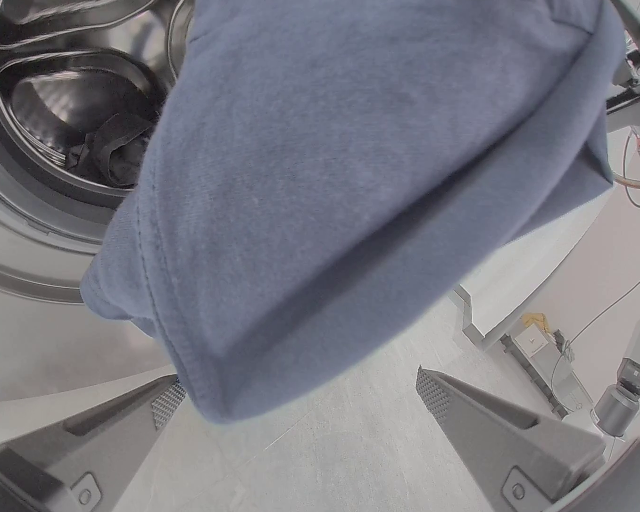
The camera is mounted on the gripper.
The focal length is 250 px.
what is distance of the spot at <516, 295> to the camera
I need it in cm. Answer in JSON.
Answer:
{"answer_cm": 146.4}
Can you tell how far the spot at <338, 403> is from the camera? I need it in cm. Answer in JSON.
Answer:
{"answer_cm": 55.7}
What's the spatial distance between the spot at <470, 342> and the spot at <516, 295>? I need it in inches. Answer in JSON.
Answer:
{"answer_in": 18.3}
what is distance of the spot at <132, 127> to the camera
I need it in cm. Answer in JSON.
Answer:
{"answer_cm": 23.6}
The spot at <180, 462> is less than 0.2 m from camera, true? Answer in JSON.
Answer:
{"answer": false}
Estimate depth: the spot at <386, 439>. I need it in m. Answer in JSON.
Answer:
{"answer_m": 0.544}
